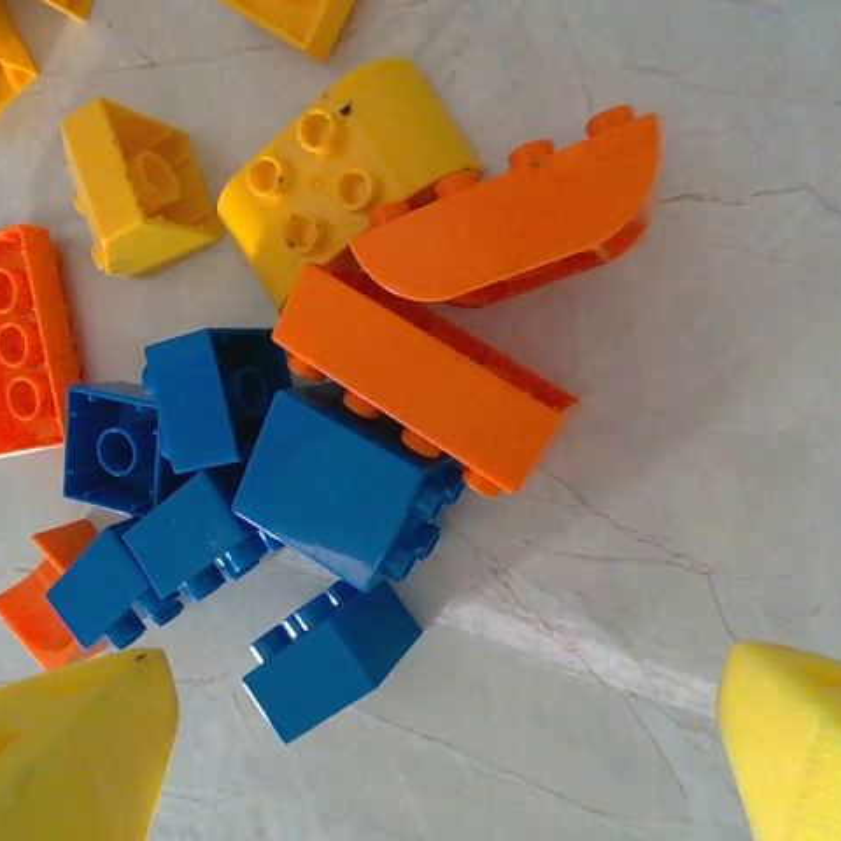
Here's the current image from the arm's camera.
Input: Suppose the small blue lego located at (342, 643) and the long blue lego located at (214, 381) swapped positions. From the camera's view, which side of the small blue lego located at (342, 643) would the long blue lego located at (214, 381) sit on, right or left?
Output: right
Input: Drawing a vertical divider line midway between the small blue lego located at (342, 643) and the long blue lego located at (214, 381), which side of it is the long blue lego located at (214, 381) on, right or left?
Output: left
